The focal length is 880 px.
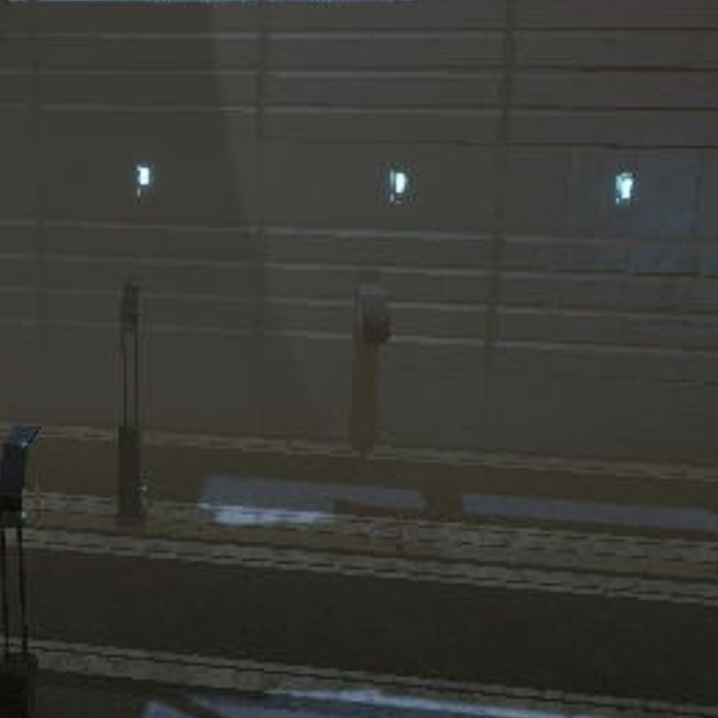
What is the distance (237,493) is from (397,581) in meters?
4.63

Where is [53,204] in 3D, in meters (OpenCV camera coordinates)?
(-8.26, -4.14, 22.52)

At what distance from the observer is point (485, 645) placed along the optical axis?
18.4 meters

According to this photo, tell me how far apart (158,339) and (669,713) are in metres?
13.8

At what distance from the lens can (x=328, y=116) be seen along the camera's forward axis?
71.4 ft

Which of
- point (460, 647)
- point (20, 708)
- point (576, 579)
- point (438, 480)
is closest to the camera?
point (20, 708)

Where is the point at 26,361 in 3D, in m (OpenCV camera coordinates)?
(-9.45, 0.07, 24.19)

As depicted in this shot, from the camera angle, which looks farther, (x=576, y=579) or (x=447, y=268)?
(x=447, y=268)

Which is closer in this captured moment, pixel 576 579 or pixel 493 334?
pixel 576 579

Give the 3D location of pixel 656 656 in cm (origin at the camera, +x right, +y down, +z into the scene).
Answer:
(512, 508, 1864)

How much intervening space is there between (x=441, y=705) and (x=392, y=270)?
409 inches

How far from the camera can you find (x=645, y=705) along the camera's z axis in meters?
17.4

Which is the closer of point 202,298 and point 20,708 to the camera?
point 20,708

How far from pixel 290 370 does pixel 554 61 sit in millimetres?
10425

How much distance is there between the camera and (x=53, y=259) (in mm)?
22893

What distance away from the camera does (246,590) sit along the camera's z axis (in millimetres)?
19010

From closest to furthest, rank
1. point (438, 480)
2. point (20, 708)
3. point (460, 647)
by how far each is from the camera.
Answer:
1. point (20, 708)
2. point (460, 647)
3. point (438, 480)

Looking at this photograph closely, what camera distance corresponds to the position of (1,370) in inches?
955

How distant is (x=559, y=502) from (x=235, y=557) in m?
8.17

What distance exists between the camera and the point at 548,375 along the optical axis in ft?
80.9

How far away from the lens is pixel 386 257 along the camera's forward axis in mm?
23218

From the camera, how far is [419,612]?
19014 mm

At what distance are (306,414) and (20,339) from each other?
8202mm
